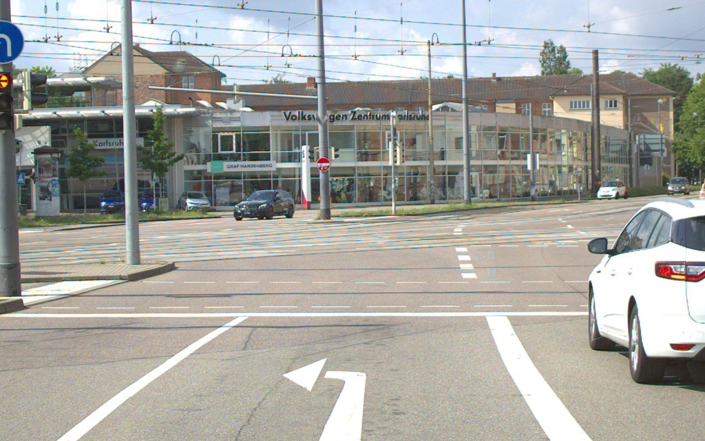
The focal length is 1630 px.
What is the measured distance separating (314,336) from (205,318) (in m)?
2.63

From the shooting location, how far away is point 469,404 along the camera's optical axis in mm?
11586

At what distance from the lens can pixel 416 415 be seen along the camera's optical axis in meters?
11.0

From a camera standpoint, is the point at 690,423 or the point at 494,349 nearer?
the point at 690,423

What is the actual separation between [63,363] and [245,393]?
8.58ft

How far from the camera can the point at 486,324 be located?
18.5 metres

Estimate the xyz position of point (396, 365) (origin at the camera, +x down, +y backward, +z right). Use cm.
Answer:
(124, -1400, 38)

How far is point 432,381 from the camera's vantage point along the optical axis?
1287cm

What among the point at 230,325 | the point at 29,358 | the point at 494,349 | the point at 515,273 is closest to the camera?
the point at 29,358

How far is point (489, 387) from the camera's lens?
41.1 feet

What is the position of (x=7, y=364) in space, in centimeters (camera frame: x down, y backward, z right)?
(122, -1386, -294)

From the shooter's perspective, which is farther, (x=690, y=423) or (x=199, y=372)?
(x=199, y=372)

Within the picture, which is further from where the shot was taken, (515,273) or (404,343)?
(515,273)

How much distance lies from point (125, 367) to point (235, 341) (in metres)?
2.51

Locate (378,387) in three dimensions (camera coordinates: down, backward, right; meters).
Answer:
(1.27, -12.47, 0.20)

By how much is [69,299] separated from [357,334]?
6.47 m

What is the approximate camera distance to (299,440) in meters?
9.80

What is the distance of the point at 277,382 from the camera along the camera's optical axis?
12758 millimetres

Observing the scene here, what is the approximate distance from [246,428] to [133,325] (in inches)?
312

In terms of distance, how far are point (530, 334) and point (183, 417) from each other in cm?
705

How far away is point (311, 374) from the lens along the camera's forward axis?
44.0ft

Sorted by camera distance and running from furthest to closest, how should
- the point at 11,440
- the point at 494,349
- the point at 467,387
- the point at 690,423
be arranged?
the point at 494,349 > the point at 467,387 > the point at 690,423 > the point at 11,440

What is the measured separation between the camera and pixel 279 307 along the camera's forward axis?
816 inches
